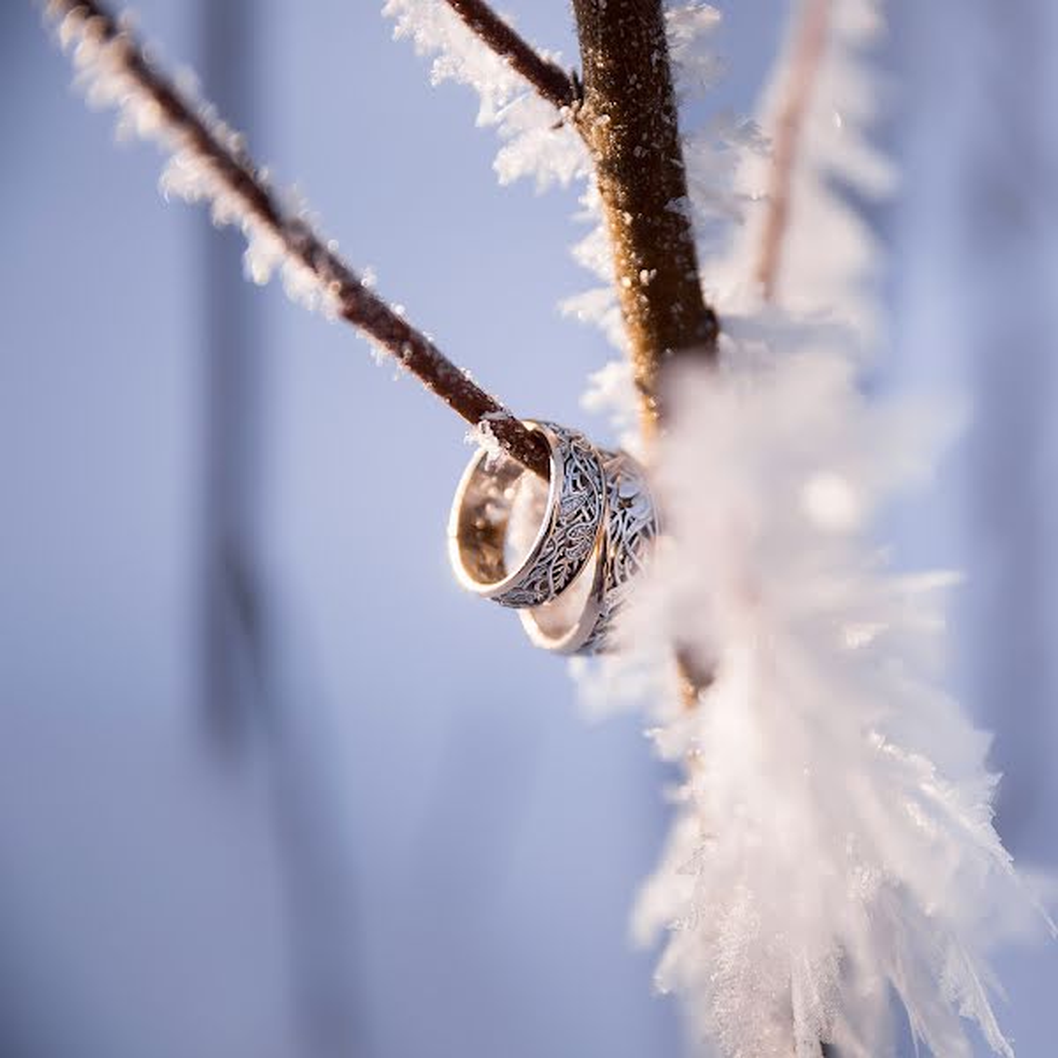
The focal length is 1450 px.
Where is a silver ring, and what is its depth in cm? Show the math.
Position in the image: (607, 568)
Edge pixels: (563, 653), (644, 473)
Span in pixels = sqrt((644 - 563)^2 + (653 - 473)^2) = 197 px
True span ≈ 2.2 cm
Depth = focal length * true span / span in pixels = 1450 * 2.2 / 197 = 16.2 cm
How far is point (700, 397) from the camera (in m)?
0.150
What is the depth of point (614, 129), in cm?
13.7
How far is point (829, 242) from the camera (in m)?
0.188
